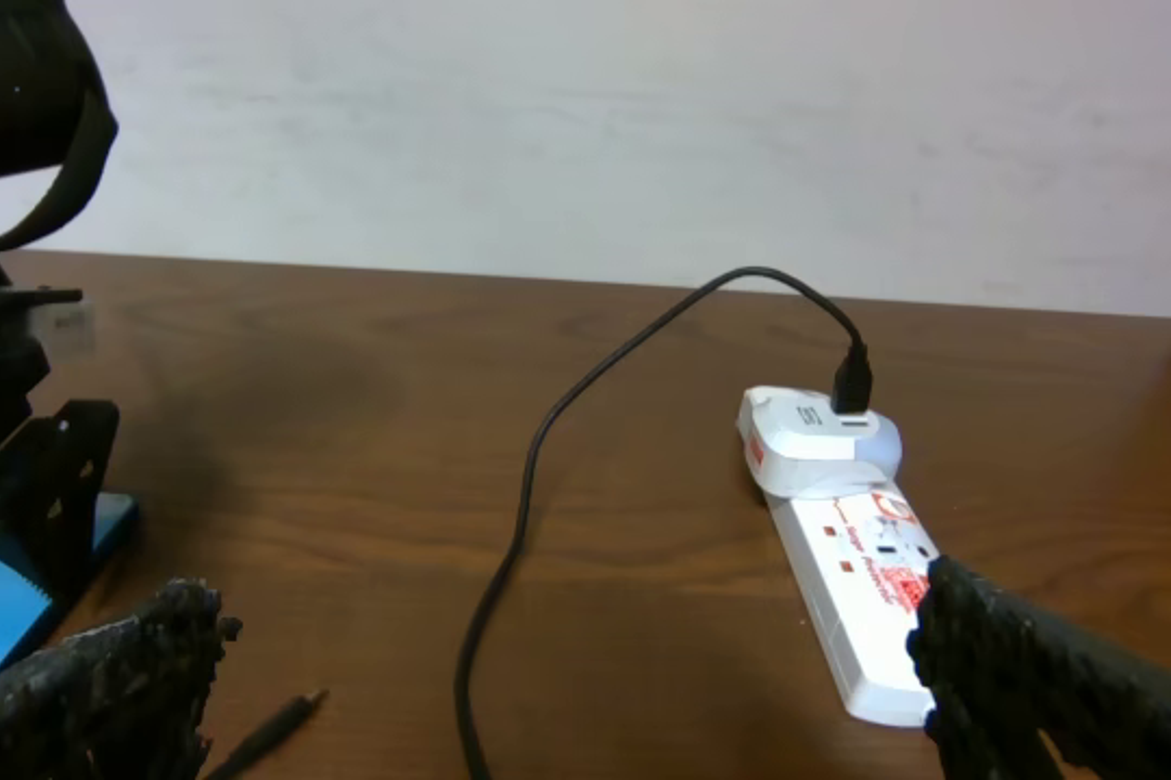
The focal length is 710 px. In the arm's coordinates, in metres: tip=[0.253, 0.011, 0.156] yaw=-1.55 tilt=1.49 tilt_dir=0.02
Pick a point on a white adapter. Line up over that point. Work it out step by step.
White adapter: at (822, 456)
Going straight down, the gripper lands: below the image
Error right in the image ≈ 0.135 m
Error up in the image ≈ 0.216 m
Image right, in the arm's axes = (cos(yaw), sin(yaw)) = (cos(-1.55), sin(-1.55)) = (0.021, -1.000)
Image up, in the arm's axes = (-sin(yaw), cos(yaw)) = (1.000, 0.021)
Move = error right · image right + error up · image up = 0.135 · (0.021, -1.000) + 0.216 · (1.000, 0.021) = (0.219, -0.130) m
Goal = tip + move = (0.253, 0.011) + (0.219, -0.130) = (0.472, -0.119) m
Length of the move = √(0.219² + (-0.130)²) = 0.255 m
Lined up already (within 0.02 m)? 0.255 ≥ 0.02, so no
